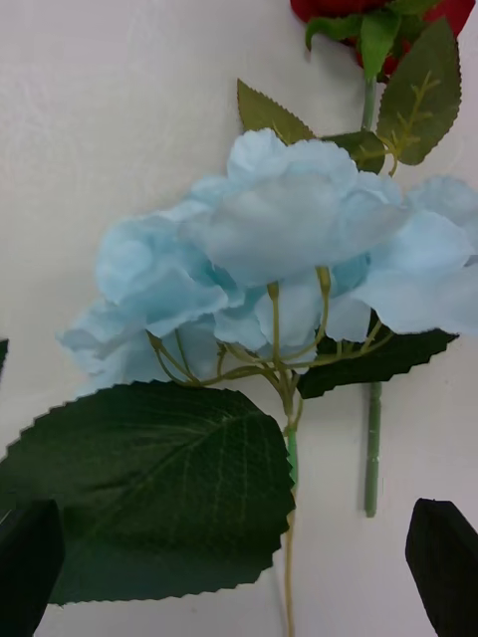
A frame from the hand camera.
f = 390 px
<question>farther from camera: point (256, 617) than the big leaf at (148, 488)?
A: No
B: Yes</question>
<answer>B</answer>
<question>Give the 3D distance separating the pale bloom at (269, 258) and the big leaf at (148, 488).
A: 4.4 centimeters
B: 7.9 centimeters
C: 2.4 centimeters
D: 1.3 centimeters</question>
<answer>B</answer>
<question>The pale bloom at (269, 258) is how far from the camera?
A: 7.1 centimeters
B: 11.3 centimeters</question>
<answer>B</answer>
<question>is point (254, 433) closer than 20 centimeters to the camera
A: Yes
B: No</question>
<answer>A</answer>
<question>Verify: point (181, 502) has smaller depth from the camera than point (317, 106).
A: No
B: Yes</question>
<answer>B</answer>
<question>From the camera's viewpoint, is point (413, 138) closer in than point (232, 555)?
A: Yes
B: No</question>
<answer>B</answer>
<question>Point (181, 502) from point (220, 329), distance?
A: 3.6 centimeters
B: 5.4 centimeters</question>
<answer>B</answer>
